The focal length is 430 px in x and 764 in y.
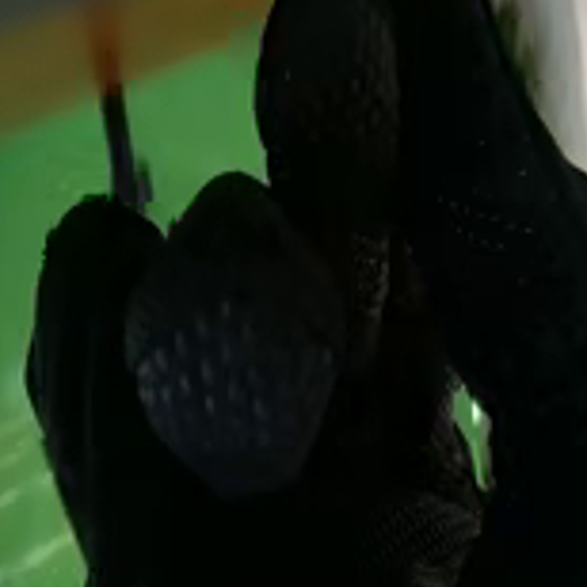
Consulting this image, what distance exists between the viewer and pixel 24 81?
0.305m

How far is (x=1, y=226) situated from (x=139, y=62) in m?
1.014

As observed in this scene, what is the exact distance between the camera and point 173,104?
1.148 meters

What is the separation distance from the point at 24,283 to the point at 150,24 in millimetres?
1044

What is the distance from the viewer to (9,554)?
116.2 centimetres

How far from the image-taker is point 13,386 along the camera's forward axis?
45.27 inches

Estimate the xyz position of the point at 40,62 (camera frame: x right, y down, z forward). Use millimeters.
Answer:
(-176, -90, 292)

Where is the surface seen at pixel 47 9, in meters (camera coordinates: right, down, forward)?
(-0.146, -0.095, 0.250)

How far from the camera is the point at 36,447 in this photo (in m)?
1.168

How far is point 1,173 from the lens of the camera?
112.8 centimetres

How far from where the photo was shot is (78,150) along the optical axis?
1.167 meters

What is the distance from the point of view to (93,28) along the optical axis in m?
0.285

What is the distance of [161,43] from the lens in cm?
34.3

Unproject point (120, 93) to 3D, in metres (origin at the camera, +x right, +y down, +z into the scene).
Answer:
(-0.158, -0.103, 0.387)
